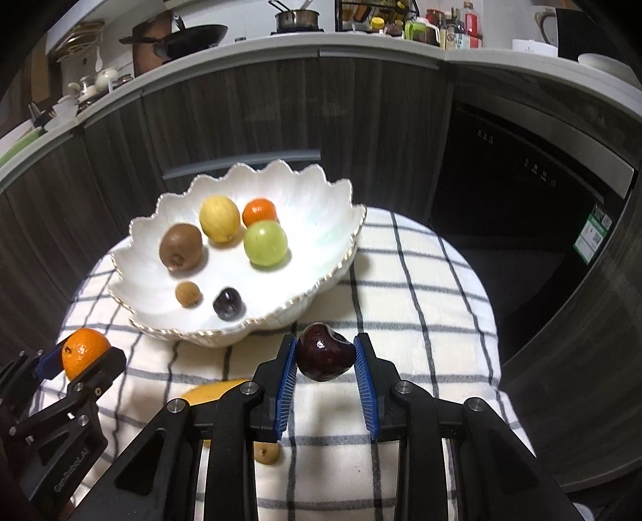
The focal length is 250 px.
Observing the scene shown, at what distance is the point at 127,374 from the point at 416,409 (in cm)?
26.6

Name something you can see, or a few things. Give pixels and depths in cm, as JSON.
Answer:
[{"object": "black appliance", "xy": [522, 180], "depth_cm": 35.2}, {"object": "small longan", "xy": [267, 452], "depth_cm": 13.4}, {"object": "dark red cherry", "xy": [324, 358], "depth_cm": 10.4}]

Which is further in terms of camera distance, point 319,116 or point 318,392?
point 319,116

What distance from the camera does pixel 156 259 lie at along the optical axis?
26.2 cm

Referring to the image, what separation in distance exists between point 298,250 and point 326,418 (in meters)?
0.188

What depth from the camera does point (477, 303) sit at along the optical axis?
238 millimetres

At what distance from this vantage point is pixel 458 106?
1.686ft

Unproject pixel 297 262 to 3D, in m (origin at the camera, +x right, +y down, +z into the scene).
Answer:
(-0.030, -0.016, 0.277)

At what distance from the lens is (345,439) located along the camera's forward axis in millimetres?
156

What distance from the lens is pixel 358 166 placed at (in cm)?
75.7

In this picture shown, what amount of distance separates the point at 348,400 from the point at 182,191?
3.004ft

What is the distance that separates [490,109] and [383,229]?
0.455m

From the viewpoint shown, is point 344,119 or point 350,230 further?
point 344,119

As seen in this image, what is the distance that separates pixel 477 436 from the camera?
0.047 meters

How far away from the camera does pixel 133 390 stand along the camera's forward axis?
0.555 feet

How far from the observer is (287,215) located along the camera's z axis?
0.330 m

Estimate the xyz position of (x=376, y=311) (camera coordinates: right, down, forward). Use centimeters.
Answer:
(5.1, 3.5, 23.8)

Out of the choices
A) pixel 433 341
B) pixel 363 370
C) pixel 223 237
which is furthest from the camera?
pixel 223 237
